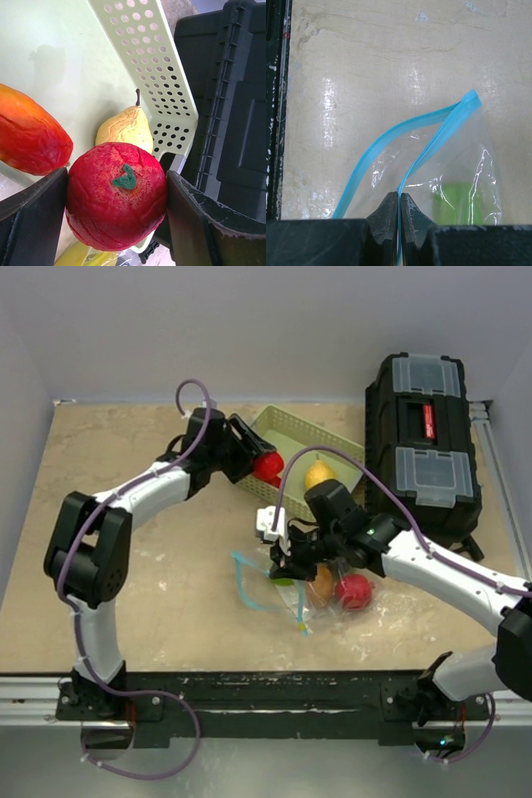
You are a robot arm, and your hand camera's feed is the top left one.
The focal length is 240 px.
Operator: closest to fingertips? the yellow pear @ x=126, y=128 / the red apple @ x=117, y=194
Robot: The red apple.
Operator: I need to center on the red-orange mango @ x=1, y=125. Shift left or right?
Robot: Left.
Operator: The red-orange mango @ x=1, y=125: still ahead of the fingertips after they advance 2 inches in the direction they face?
Robot: No.
